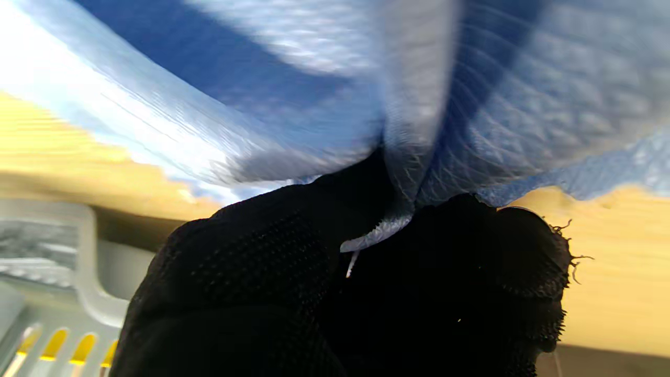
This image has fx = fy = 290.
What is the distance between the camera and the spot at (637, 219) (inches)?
4.8
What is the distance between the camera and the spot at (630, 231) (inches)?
5.2
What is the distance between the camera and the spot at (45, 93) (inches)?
4.2
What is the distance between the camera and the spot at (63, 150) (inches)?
5.2
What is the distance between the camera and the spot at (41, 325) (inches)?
6.6
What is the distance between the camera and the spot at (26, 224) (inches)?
7.6
